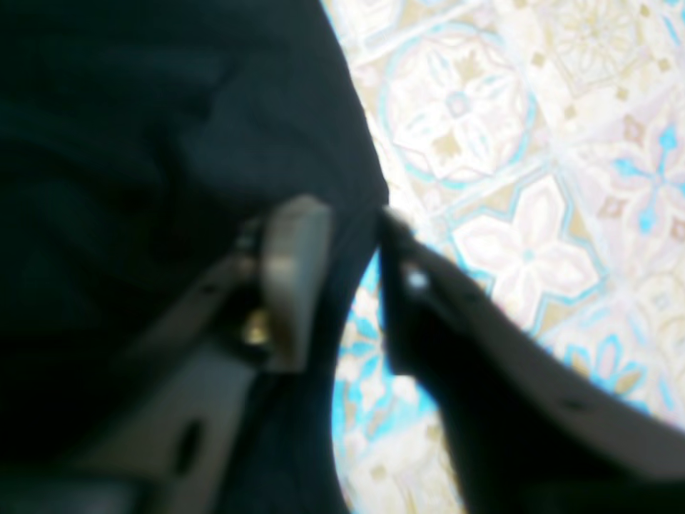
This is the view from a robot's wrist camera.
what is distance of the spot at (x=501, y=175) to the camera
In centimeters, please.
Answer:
21.0 centimeters
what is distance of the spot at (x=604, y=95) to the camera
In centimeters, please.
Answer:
22.0 centimeters
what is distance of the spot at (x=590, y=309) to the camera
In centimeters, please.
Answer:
21.7 centimeters
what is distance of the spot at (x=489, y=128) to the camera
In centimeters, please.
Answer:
20.9 centimeters
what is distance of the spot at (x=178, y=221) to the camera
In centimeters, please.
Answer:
16.1 centimeters
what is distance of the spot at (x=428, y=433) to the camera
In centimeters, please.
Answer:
20.2 centimeters
